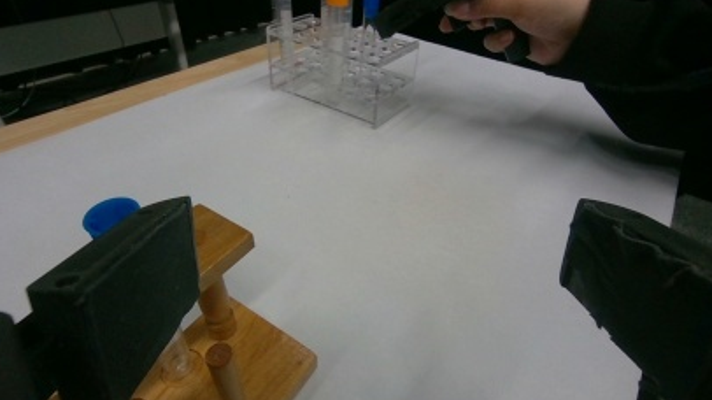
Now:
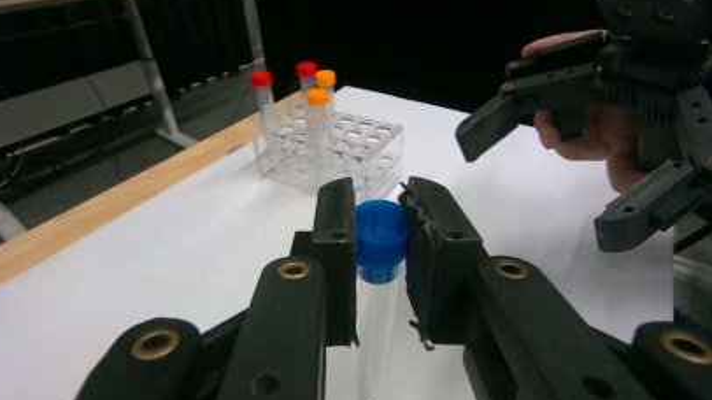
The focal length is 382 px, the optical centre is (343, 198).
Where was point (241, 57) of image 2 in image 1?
[261, 14]
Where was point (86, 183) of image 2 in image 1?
hidden
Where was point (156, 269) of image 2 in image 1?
[160, 152]
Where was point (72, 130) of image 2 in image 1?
[86, 69]
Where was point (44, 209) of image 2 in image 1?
hidden
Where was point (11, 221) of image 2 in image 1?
hidden
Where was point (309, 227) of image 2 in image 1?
[315, 132]
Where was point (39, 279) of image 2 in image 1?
[44, 150]
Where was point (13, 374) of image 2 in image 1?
[14, 219]
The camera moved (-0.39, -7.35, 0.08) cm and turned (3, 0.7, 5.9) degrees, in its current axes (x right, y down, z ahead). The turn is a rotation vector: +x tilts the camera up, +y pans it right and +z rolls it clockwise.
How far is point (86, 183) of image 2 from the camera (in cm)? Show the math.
Match in image 1: hidden, so can't triangulate
Depth by eye: about 160.3 cm
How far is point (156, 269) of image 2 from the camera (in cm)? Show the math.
Match in image 1: (160, 152)
Lens distortion: small
With the camera's turn undone = (160, 152) rotated by (-3, -0.7, -5.9) degrees = (152, 191)
Shift in y = 191 - 269 = -78 px
Pixels from centre = 191 - 198 = -7 px
Depth = (focal length * move down - pixels from centre * move ahead) / shift = (382 * (-7.35) - (-7) * 0.08) / (-78) = (-2807.7 - (-0.56)) / (-78) = -2807.14 / (-78) = 36.0 cm
